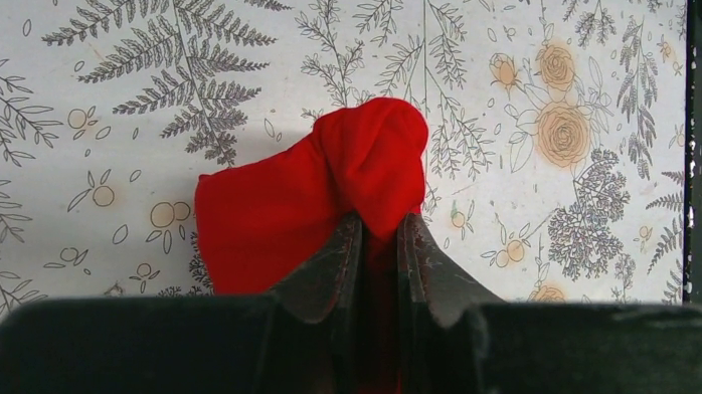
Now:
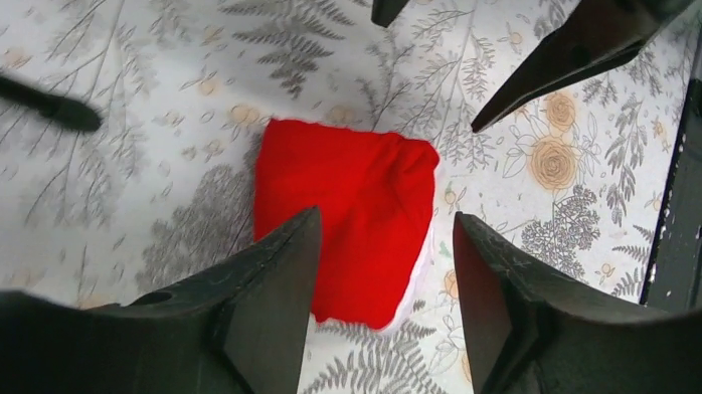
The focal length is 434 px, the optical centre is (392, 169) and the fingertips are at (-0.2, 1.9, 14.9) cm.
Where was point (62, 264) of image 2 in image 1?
out of view
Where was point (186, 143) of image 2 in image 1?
[104, 278]
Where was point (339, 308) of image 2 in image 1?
out of view
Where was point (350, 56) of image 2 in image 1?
[284, 86]
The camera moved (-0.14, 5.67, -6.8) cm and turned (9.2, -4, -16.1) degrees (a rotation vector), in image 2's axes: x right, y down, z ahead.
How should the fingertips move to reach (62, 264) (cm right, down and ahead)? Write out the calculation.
In image 1: out of view, so can't triangulate
Depth by eye ≈ 22.6 cm
Right of the camera ≈ -17.4 cm
Down from the camera ≈ 5.0 cm
Offset = (right, down, depth) - fingertips = (-17.4, 5.0, 22.6) - (-0.2, 1.9, 14.9) = (-17.2, 3.1, 7.7) cm
Between the fingers? no
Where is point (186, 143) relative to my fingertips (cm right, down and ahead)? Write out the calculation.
In image 1: (104, 278)
Lens distortion: small
With the camera's turn undone = (104, 278) rotated by (-9.2, 4, 16.1) degrees = (108, 266)
Parallax in y = 266 - 143 = 123 px
Pixels from centre = 266 - 169 = 97 px
Depth = (focal length * move down - pixels from centre * move ahead) / parallax = (434 * 5.67 - 97 * (-6.8)) / 123 = (2460.78 - (-659.6)) / 123 = 3120.38 / 123 = 25.4 cm
Right of the camera = (x - centre x) * depth / focal length = (186 - 392) * 25.4 / 434 = -12.1 cm
Down from the camera = (y - centre y) * depth / focal length = (143 - 169) * 25.4 / 434 = -1.5 cm
Offset = (right, down, depth) - fingertips = (-12.1, -1.5, 25.4) - (-0.2, 1.9, 14.9) = (-11.9, -3.4, 10.5) cm
Between the fingers? no
